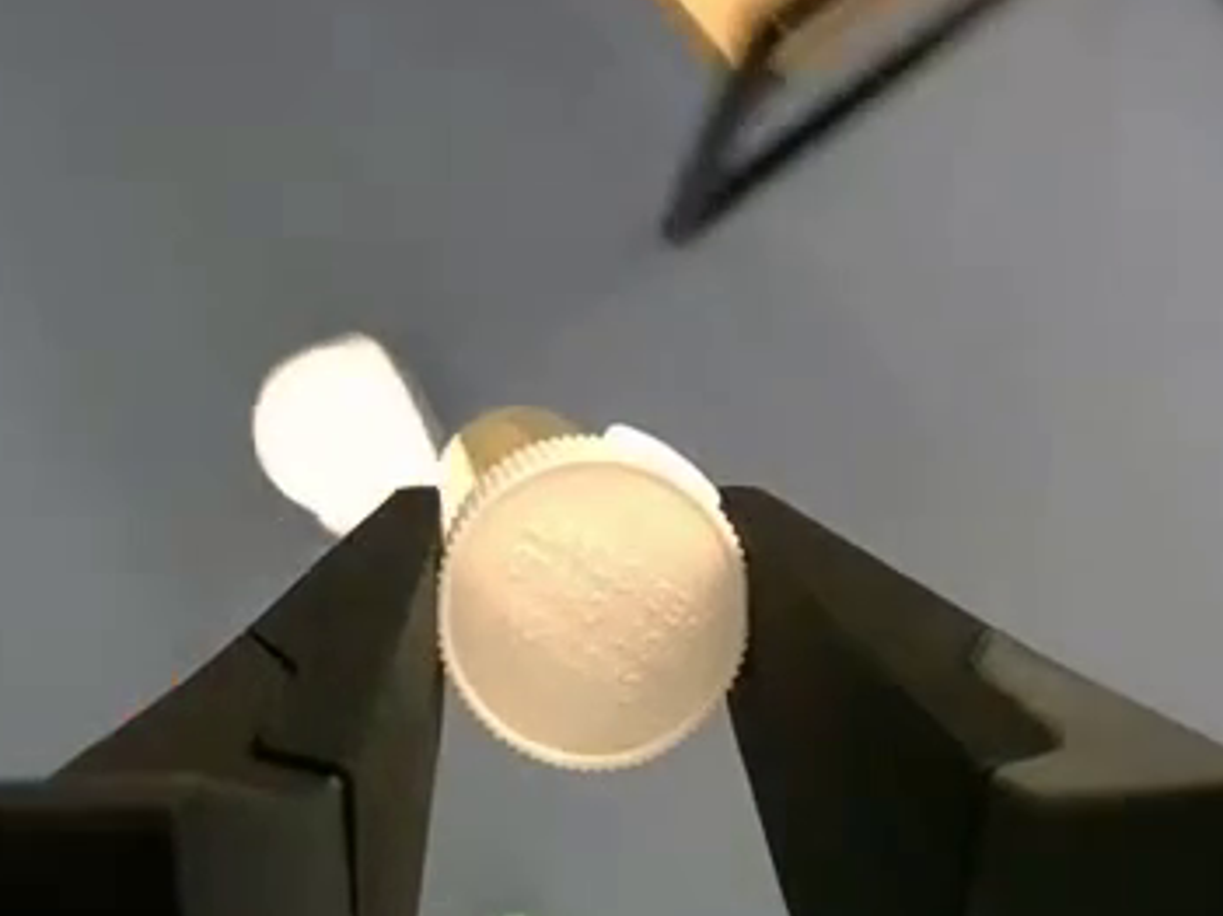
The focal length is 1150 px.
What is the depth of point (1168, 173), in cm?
36.4
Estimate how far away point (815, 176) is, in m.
0.37
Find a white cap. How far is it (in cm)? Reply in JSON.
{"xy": [595, 568], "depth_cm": 9.2}
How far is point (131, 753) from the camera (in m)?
0.06
